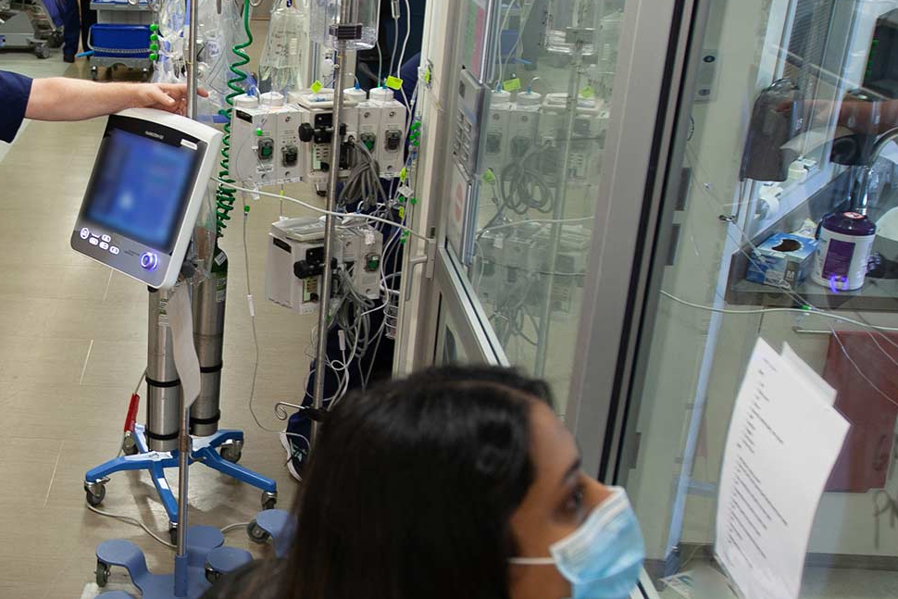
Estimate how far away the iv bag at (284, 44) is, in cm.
456.6
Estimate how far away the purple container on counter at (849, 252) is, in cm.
153.5
